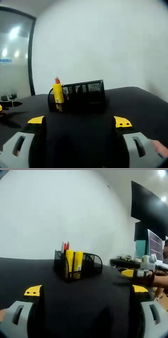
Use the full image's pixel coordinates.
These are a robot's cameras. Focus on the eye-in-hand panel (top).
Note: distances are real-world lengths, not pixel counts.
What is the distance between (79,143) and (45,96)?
74.2 cm

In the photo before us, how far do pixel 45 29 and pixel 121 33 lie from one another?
0.98m

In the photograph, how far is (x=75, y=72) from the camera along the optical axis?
678mm

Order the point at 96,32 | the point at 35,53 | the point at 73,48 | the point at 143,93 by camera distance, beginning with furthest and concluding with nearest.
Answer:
the point at 35,53, the point at 73,48, the point at 96,32, the point at 143,93

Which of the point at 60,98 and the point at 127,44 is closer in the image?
the point at 60,98

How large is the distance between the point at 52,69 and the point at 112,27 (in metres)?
0.76

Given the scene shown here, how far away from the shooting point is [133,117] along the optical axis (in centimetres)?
14.7

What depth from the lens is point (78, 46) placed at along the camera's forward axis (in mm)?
637

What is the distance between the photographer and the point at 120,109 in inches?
8.27

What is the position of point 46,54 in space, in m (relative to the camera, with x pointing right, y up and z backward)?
(-0.463, 0.362, -0.778)

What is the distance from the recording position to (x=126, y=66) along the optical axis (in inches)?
20.58

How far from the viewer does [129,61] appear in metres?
0.50

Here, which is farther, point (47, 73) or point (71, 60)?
point (47, 73)

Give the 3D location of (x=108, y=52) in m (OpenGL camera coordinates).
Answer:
(0.208, 0.263, -0.557)

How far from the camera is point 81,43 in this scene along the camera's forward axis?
623mm

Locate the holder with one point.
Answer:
(81,94)

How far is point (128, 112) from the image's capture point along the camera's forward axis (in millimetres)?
180

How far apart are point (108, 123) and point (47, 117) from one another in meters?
0.21
